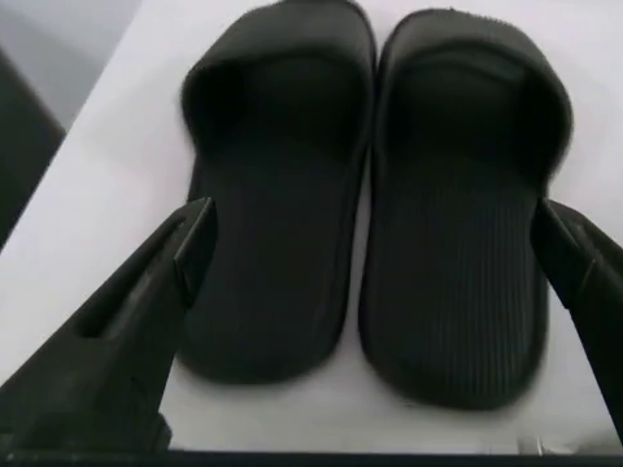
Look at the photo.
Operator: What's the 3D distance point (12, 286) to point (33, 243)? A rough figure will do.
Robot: about 3 cm
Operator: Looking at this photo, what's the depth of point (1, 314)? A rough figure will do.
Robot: about 27 cm
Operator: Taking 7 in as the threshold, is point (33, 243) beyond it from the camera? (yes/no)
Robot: yes
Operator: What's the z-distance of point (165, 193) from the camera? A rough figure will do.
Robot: about 29 cm
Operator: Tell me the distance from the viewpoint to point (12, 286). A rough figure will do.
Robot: about 28 cm
